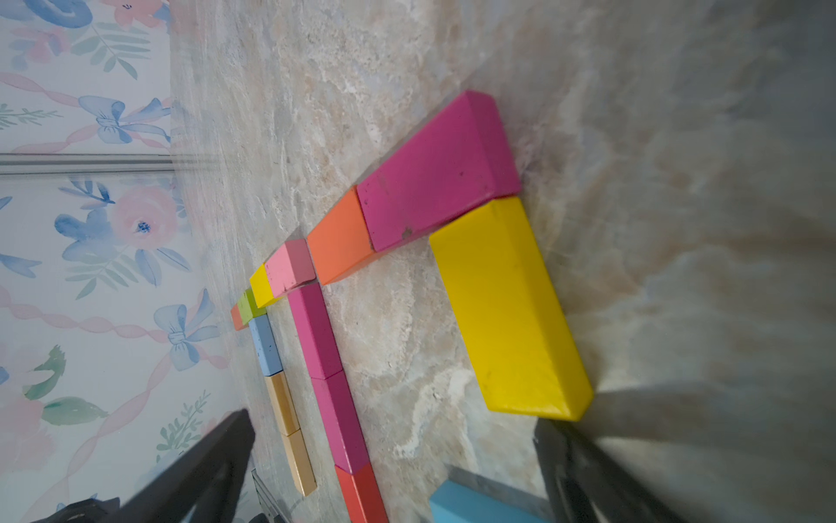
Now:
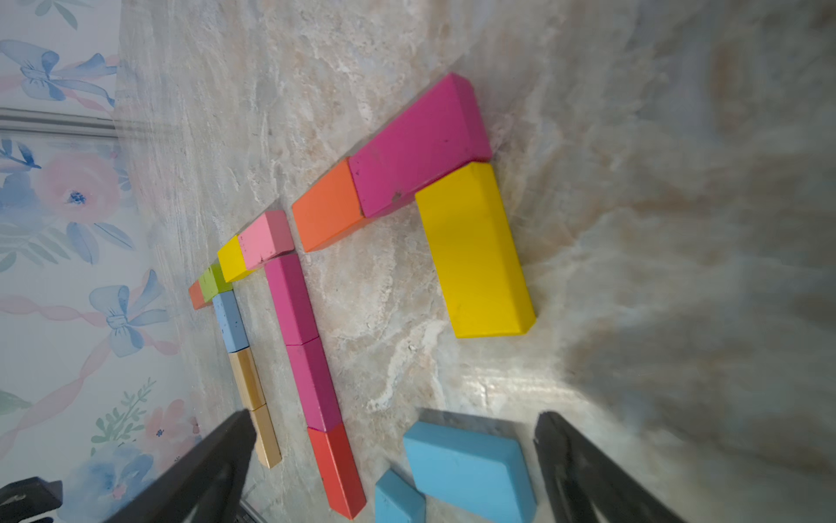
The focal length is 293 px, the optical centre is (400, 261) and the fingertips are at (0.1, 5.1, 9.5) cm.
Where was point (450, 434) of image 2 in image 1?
[484, 504]
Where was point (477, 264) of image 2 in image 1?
[507, 322]
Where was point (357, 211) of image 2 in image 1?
[367, 244]
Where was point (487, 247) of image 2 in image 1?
[519, 303]
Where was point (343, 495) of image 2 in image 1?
out of view
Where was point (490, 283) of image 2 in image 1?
[525, 344]
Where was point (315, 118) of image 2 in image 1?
[327, 144]
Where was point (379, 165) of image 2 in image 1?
[388, 195]
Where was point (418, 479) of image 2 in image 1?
out of view
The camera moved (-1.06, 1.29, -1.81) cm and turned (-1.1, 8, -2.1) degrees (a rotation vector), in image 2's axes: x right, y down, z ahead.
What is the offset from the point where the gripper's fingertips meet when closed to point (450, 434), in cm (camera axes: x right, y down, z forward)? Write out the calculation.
Same point in image 1: (484, 504)
Lens distortion: small
Without the rotation = (484, 504) rotated by (1.1, -8, 2.1) degrees = (432, 490)
Disparity in y = 490 - 434 = 56 px
Pixels from centre = 490 - 261 = 229 px
Depth = (focal length · move down - pixels from centre · move ahead) / disparity = (293 · 1.29 - 229 · (-1.81)) / 56 = (377.97 - (-414.49)) / 56 = 792.46 / 56 = 14.2 cm
Right of the camera ≈ 2.4 cm
Down from the camera ≈ 7.9 cm
From the fingertips = (right, down, depth) - fingertips = (2.4, 7.9, 14.2) - (0.1, 5.1, 9.5) = (2.3, 2.8, 4.7) cm
Is that point where the fingertips would close? no
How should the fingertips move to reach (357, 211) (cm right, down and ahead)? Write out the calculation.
Same point in image 1: (367, 244)
Lens distortion: small
Without the rotation = (367, 244) rotated by (1.1, -8, 2.1) degrees = (325, 236)
Disparity in x = 325 - 357 = -32 px
Pixels from centre = 325 - 400 = -75 px
Depth = (focal length · move right - pixels from centre · move ahead) / disparity = (293 · (-1.06) - (-75) · (-1.81)) / (-32) = (-310.58 - 135.75) / (-32) = -446.33 / (-32) = 13.9 cm
Right of the camera ≈ -2.0 cm
Down from the camera ≈ -2.2 cm
From the fingertips = (right, down, depth) - fingertips = (-2.0, -2.2, 13.9) - (0.1, 5.1, 9.5) = (-2.1, -7.3, 4.4) cm
Is that point where the fingertips would close? no
